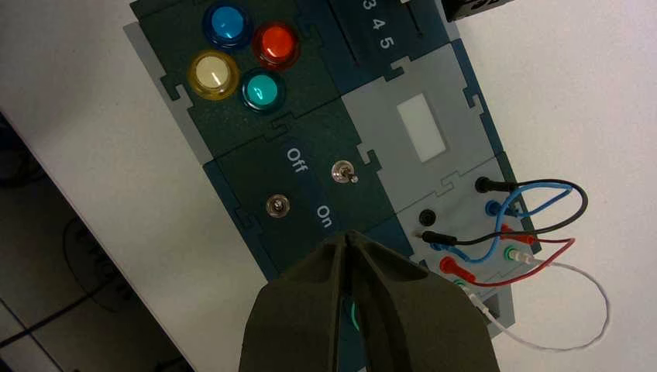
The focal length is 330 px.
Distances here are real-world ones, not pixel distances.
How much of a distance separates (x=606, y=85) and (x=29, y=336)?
0.73 meters

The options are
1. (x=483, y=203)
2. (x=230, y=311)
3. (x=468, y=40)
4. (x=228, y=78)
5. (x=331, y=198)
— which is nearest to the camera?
(x=228, y=78)

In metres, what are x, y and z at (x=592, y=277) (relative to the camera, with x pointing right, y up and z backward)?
(0.310, -0.103, -0.376)

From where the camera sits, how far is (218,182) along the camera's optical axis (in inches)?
9.00

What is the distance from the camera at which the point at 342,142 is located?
0.24 metres

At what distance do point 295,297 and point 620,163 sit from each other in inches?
19.90

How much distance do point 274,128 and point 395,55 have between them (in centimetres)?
10.6

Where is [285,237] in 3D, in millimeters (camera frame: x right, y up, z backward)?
(-28, -36, -241)

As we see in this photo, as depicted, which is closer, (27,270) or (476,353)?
(476,353)

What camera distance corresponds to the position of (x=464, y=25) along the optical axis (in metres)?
0.35

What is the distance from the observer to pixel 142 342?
1.706 feet

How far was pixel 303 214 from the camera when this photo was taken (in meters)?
0.24

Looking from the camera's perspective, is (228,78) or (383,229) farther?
(383,229)

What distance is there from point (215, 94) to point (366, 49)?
4.41 inches

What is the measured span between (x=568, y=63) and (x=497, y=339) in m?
0.34

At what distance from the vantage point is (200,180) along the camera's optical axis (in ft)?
1.00

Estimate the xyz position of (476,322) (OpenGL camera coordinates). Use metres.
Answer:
(0.033, -0.029, -0.071)

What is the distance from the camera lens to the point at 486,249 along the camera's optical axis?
0.28 m

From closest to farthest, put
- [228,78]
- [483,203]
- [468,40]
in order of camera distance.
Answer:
[228,78], [483,203], [468,40]

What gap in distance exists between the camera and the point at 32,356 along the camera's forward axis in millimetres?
358

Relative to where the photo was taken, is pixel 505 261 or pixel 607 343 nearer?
pixel 505 261

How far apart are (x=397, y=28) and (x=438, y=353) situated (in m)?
0.23

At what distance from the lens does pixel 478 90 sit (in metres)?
0.26
